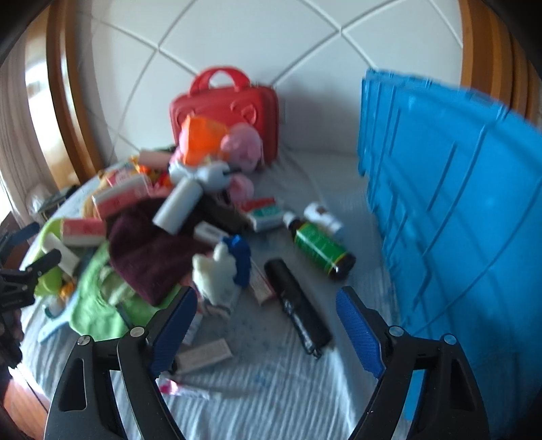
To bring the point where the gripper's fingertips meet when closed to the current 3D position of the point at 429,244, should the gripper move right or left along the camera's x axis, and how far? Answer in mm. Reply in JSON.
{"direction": "right", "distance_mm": 147}

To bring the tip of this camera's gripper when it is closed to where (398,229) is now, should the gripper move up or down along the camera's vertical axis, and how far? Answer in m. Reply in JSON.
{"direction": "up", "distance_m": 0.039}

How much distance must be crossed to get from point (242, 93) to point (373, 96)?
29.8 cm

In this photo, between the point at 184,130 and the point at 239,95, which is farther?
the point at 239,95

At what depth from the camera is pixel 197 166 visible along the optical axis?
1.216 feet

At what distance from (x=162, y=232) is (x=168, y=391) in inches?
9.48

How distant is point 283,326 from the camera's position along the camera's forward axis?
269mm

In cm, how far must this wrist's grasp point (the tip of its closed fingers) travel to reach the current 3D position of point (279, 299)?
16.9

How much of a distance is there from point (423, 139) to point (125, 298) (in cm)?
40.2

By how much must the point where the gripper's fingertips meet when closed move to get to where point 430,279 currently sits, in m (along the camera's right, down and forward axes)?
(0.145, 0.007, 0.012)

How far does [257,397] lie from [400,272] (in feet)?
0.76

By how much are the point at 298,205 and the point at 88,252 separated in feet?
1.54

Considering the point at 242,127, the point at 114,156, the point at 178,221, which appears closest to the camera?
the point at 178,221

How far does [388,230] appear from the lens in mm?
245

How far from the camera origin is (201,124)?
0.36m

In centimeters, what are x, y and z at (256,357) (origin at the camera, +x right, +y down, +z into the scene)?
(-1.3, 16.6, 23.9)

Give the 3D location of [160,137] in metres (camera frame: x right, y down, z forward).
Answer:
(-0.430, -0.378, 0.703)

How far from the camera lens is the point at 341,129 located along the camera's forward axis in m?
0.61

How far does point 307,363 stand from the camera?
0.23m

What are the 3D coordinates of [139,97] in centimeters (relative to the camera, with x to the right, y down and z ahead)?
(-49.5, -51.9, 57.4)

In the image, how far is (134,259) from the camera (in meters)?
0.26

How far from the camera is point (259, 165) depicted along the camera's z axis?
19.74 inches

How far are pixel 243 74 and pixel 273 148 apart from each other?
0.22 m

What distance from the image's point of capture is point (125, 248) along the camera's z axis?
274 millimetres

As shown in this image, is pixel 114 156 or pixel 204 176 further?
pixel 114 156

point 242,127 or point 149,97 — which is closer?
point 242,127

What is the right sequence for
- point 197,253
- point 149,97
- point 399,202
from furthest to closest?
point 149,97, point 197,253, point 399,202
